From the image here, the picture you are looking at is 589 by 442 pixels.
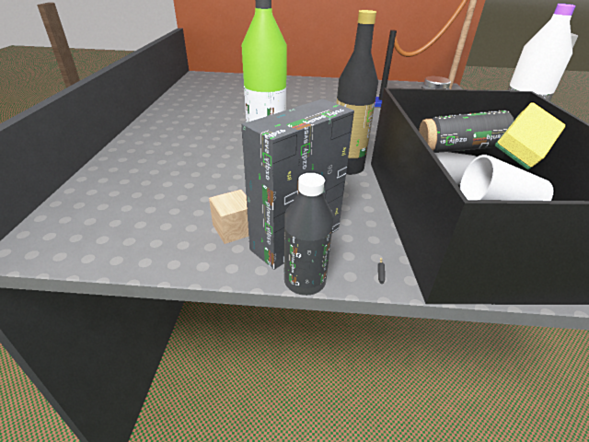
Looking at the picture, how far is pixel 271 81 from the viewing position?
699mm

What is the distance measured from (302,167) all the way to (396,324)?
1.131m

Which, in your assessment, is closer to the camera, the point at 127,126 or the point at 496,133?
the point at 496,133

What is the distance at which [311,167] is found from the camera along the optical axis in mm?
482

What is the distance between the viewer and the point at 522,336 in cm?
138.5

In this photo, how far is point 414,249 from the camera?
1.755ft

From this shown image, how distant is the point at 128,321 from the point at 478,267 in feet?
3.037

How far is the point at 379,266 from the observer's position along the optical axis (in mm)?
535

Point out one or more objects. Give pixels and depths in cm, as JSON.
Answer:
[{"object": "cup", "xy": [502, 182], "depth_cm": 50.8}, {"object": "sponge", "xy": [530, 136], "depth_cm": 56.1}, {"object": "bottle", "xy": [360, 91], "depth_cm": 66.1}]

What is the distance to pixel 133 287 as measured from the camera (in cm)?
51.0

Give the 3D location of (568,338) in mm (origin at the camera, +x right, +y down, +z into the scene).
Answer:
(1062, 455, 1384)

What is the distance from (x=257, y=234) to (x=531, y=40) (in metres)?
0.699

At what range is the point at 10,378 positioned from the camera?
1.197 m

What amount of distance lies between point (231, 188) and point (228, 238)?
16.7 centimetres

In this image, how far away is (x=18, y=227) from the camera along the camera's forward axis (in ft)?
1.962

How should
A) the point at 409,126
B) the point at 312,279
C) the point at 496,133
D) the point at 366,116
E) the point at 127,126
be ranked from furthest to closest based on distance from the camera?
the point at 127,126 → the point at 366,116 → the point at 496,133 → the point at 409,126 → the point at 312,279

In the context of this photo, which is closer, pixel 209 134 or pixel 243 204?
pixel 243 204

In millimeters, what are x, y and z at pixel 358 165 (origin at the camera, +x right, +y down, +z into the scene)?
(136, -119, 759)
